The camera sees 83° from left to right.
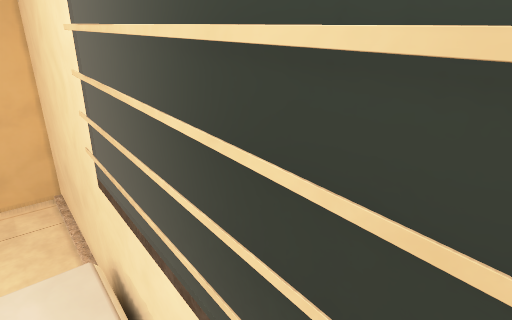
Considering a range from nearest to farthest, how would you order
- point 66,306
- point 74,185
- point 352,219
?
point 352,219
point 66,306
point 74,185

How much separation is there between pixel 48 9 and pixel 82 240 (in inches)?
65.53

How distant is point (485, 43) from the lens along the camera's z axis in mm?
162

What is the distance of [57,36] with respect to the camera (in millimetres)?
1436

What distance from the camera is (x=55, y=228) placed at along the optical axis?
8.256 ft

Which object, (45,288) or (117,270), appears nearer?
(45,288)

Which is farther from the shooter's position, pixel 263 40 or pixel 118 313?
pixel 118 313

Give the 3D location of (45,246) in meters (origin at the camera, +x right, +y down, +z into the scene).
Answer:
(-1.670, 0.686, 2.302)

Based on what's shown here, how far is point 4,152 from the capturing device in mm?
2561

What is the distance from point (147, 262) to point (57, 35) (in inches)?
47.31

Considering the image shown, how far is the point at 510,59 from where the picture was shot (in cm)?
15.6

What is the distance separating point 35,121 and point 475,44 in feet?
10.741

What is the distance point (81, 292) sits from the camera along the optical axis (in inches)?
52.91

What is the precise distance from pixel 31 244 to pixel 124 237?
1.635 m

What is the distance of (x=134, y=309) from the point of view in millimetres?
1439

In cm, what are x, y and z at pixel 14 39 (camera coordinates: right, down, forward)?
(-197.2, -98.4, 236.9)

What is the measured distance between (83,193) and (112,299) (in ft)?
2.601

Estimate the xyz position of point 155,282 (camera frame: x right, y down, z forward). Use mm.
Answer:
(-366, 446, 1056)

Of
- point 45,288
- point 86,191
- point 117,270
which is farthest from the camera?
point 86,191

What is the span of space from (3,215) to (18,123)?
858mm

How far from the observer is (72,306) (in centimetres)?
127.3

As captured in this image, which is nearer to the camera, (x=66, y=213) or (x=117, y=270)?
(x=117, y=270)

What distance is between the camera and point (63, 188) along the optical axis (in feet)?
8.848
